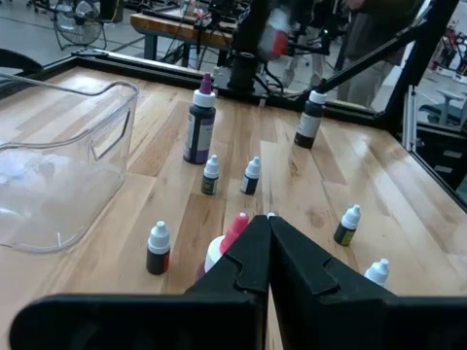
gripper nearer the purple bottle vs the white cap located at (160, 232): white cap
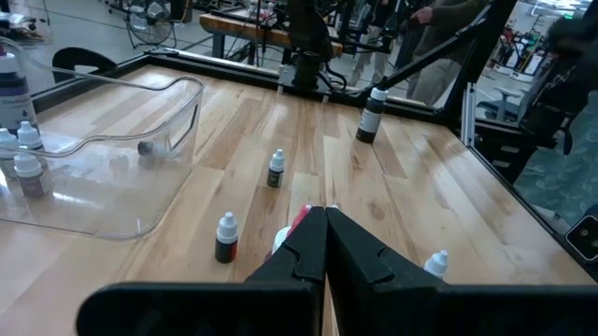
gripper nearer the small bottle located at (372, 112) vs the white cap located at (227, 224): white cap
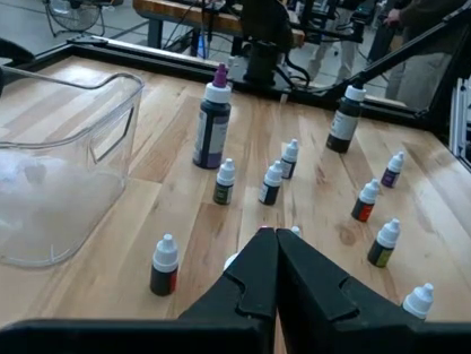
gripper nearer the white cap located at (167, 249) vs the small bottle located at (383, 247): white cap
